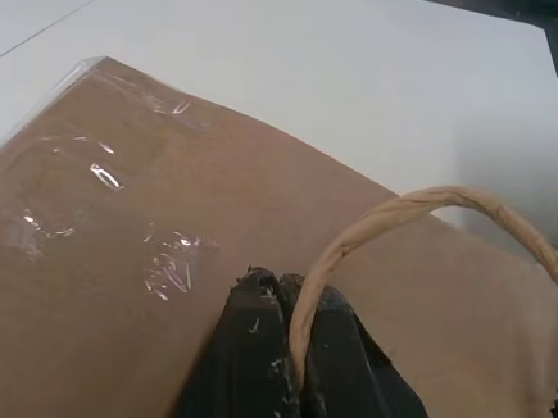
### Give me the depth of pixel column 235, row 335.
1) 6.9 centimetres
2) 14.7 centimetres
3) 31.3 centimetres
1

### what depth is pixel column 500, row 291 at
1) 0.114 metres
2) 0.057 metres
1

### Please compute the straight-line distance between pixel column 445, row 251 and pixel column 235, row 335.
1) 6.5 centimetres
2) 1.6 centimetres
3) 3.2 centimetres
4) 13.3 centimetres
1

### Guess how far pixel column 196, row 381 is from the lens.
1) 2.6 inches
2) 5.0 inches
1

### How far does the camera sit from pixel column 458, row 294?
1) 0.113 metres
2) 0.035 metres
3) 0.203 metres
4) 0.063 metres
1

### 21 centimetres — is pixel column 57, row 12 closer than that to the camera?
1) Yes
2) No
2

